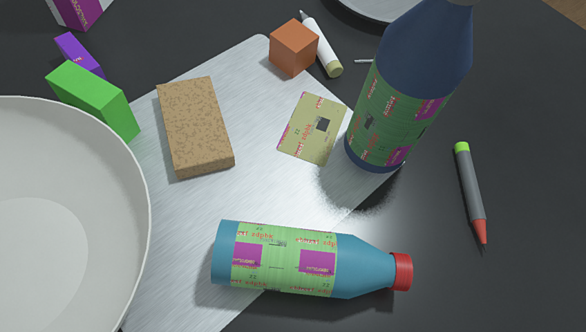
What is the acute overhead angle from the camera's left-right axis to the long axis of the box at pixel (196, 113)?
About 71 degrees
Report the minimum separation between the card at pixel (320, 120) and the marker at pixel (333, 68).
About 0.031 metres
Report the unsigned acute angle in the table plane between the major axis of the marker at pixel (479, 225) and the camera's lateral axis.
About 88 degrees
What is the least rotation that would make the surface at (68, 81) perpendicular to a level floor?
About 90 degrees
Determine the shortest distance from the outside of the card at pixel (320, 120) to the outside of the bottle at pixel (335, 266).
About 0.082 metres
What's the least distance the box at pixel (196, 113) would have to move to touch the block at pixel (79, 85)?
About 0.025 metres
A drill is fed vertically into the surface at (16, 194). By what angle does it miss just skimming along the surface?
About 64 degrees
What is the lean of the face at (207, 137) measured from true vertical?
About 90 degrees
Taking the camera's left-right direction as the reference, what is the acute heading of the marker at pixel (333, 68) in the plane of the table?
About 68 degrees
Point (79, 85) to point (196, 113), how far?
About 0.102 metres
